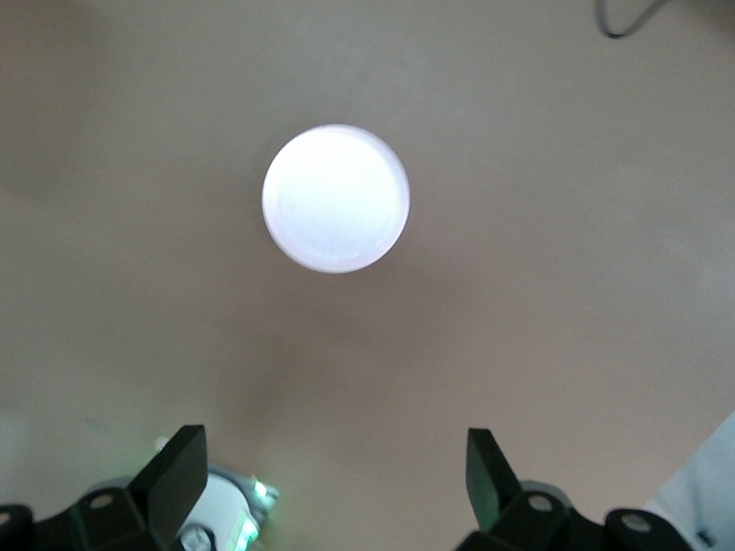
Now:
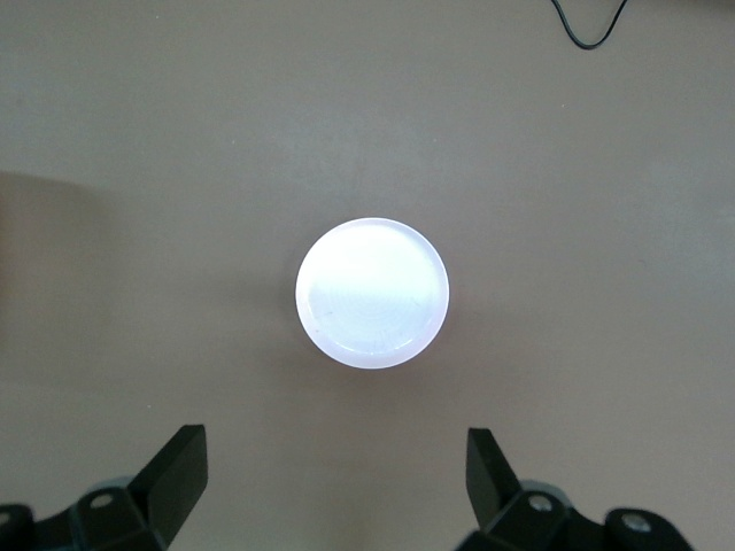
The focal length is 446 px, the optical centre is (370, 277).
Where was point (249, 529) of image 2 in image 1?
[165, 374]
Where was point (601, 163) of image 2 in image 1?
[580, 151]
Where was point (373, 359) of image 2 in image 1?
[319, 261]
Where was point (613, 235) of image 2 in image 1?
[565, 220]
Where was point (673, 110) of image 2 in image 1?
[660, 125]
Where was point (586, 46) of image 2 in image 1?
[611, 34]
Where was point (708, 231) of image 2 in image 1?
[644, 243]
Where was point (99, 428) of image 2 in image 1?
[44, 244]
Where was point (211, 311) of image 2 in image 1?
[181, 168]
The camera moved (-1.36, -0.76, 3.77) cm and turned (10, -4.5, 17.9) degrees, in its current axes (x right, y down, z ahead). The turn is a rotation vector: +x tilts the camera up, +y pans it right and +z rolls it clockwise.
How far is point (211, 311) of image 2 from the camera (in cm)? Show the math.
Same point in image 1: (181, 168)
Lens distortion: small
Corrected for the turn = (181, 168) rotated by (-10, 4.5, -17.9) degrees = (212, 303)
Shift in y = 303 - 311 = -8 px, too small to triangulate
Estimated depth ≈ 55.4 cm
